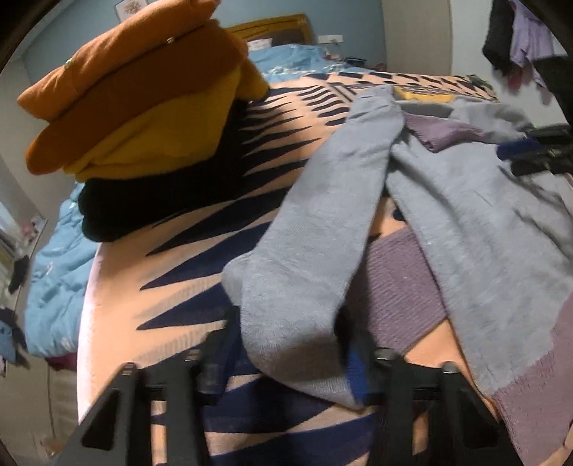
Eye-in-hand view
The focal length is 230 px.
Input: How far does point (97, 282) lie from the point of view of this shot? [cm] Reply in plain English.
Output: The range from the camera to point (97, 282) is 19.2 centimetres.
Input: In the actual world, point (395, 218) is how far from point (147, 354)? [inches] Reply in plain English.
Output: The 3D distance between point (395, 218) and point (147, 354) comes to 8.6 inches.
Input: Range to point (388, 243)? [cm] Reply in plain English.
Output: The camera is separated from point (388, 243) by 14.3 centimetres.
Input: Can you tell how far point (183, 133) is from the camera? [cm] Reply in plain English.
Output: The camera is separated from point (183, 133) by 17.4 centimetres.
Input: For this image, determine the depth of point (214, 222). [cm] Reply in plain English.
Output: Looking through the camera, point (214, 222) is about 20.0 centimetres away.
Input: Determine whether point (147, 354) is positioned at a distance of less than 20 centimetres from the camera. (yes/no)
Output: yes
